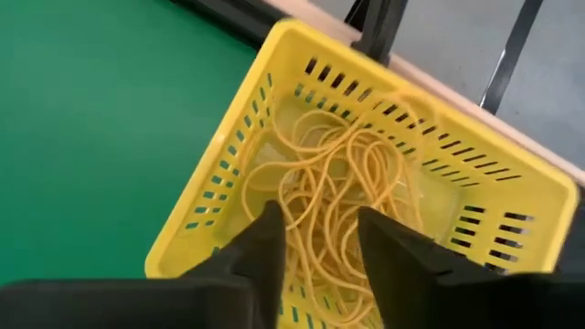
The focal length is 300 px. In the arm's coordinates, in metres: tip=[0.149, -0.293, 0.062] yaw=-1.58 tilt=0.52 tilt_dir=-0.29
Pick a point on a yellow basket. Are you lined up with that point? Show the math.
Yellow basket: at (498, 201)
Going straight down, the gripper lands at: (304, 214)
Gap right in the picture: about 0.103 m
Gap up in the picture: about 0.006 m
Picture right, in the arm's axes = (cos(yaw), sin(yaw)) = (cos(-1.58), sin(-1.58)) = (-0.009, -1.000)
Picture up, in the arm's axes = (-sin(yaw), cos(yaw)) = (1.000, -0.009)
Move = gap right * picture right + gap up * picture up = 0.103 * (-0.009, -1.000) + 0.006 * (1.000, -0.009) = (0.005, -0.103) m
New position = tip + move = (0.149, -0.293) + (0.005, -0.103) = (0.154, -0.396) m
Length of the move = sqrt(0.005^2 + (-0.103)^2) = 0.103 m
Lined up (within 0.02 m)? 0.103 >= 0.02, so no
